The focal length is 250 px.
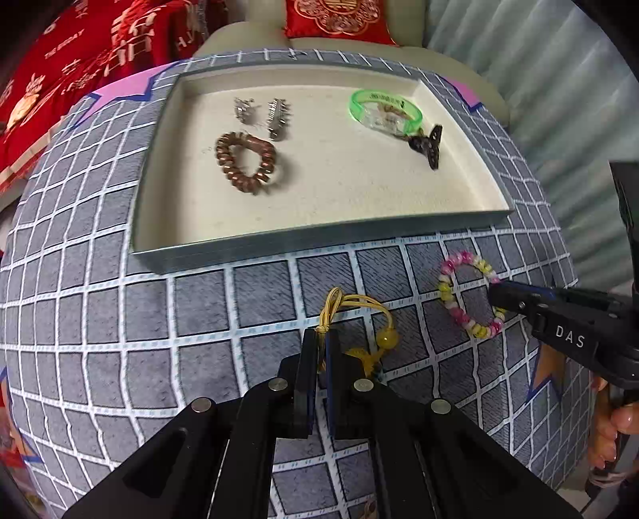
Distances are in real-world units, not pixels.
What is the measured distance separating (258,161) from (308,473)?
0.213m

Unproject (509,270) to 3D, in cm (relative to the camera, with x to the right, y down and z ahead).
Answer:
(17.8, -0.2, 18.6)

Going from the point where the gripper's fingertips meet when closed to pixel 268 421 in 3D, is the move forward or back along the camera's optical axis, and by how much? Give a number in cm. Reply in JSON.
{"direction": "back", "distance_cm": 6.8}

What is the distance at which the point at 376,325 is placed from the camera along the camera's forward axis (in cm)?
14.6

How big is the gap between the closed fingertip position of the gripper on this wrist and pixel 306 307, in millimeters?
21

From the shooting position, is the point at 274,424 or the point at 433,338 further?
the point at 433,338

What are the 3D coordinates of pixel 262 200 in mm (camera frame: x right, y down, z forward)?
(-40, -49, 157)

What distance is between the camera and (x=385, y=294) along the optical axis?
15.4 centimetres

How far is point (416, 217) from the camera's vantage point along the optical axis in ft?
0.450

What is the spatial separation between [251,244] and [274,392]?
0.255ft

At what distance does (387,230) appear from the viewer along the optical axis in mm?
150

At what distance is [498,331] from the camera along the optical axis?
160 millimetres

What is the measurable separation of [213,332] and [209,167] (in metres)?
0.118

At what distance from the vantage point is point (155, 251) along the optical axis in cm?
10.3

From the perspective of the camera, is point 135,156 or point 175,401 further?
point 135,156

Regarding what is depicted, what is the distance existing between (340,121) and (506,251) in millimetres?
203

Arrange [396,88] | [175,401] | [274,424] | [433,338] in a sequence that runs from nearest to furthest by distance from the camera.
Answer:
[274,424], [175,401], [433,338], [396,88]

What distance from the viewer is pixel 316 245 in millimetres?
150

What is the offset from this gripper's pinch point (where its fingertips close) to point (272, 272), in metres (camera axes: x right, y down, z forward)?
(-0.030, -0.035, 0.014)

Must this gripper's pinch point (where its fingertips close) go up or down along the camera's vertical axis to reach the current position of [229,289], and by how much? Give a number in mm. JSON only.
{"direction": "up", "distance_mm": 25}

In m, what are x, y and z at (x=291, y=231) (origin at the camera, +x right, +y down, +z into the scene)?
(-0.016, -0.021, 0.121)

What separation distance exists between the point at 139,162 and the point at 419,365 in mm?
269

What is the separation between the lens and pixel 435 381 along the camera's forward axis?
14.0 cm

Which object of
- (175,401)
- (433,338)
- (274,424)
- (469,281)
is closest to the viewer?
(274,424)

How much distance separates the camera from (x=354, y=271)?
155 millimetres

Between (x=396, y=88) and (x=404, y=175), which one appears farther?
(x=396, y=88)

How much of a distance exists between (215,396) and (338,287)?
9.7 cm
